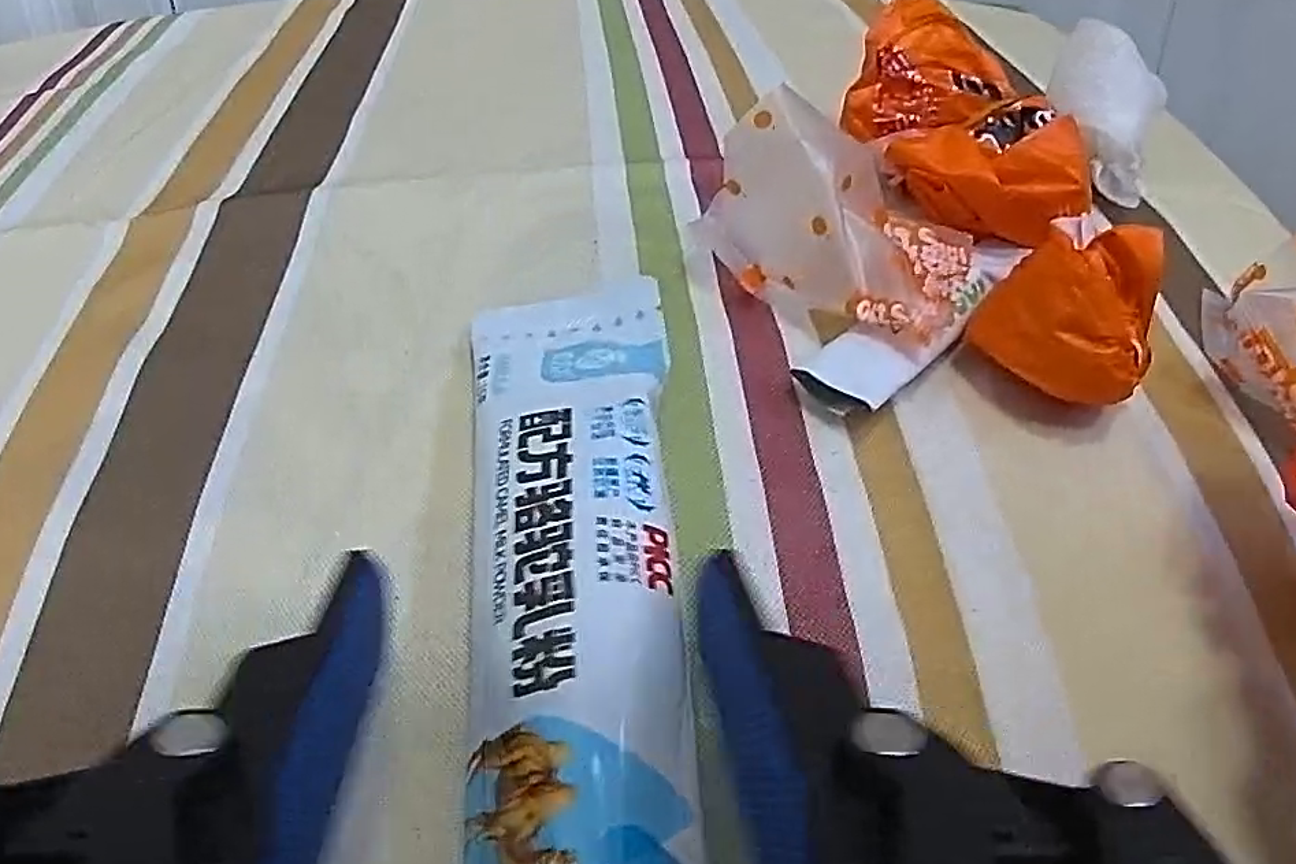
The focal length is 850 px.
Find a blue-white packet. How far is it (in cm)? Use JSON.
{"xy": [583, 812], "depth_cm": 9.9}
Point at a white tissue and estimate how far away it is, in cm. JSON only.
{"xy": [1107, 89], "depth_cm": 23.1}
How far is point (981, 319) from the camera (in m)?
0.176
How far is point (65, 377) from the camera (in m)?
0.198
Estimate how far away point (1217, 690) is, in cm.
11.7
